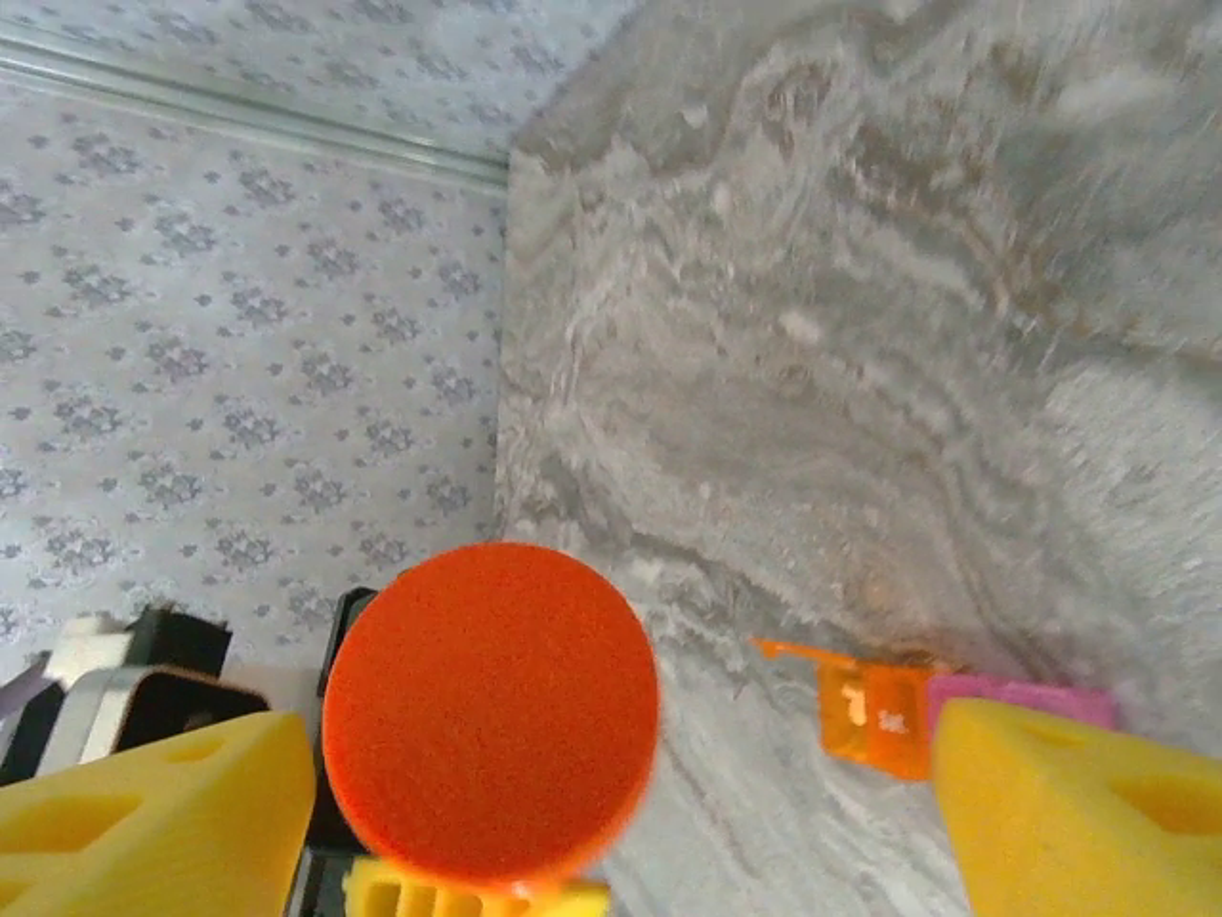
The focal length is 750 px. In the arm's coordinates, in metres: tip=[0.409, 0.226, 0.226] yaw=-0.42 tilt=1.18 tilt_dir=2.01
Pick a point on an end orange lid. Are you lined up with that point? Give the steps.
End orange lid: pixel (489, 705)
Going straight down, the gripper lands: right of the image
Error right in the image ≈ -0.019 m
Error up in the image ≈ 0.004 m
Image right, in the arm's axes = (cos(yaw), sin(yaw)) = (cos(-0.42), sin(-0.42)) = (0.913, -0.408)
Image up, in the arm's axes = (-sin(yaw), cos(yaw)) = (0.408, 0.913)
Move = error right * image right + error up * image up = -0.019 * (0.913, -0.408) + 0.004 * (0.408, 0.913) = (-0.016, 0.011) m
New position = tip + move = (0.409, 0.226) + (-0.016, 0.011) = (0.393, 0.237) m
Distance to move = sqrt((-0.016)^2 + 0.011^2) = 0.019 m
Lined up (within 0.02 m)? 0.019 < 0.02, so yes
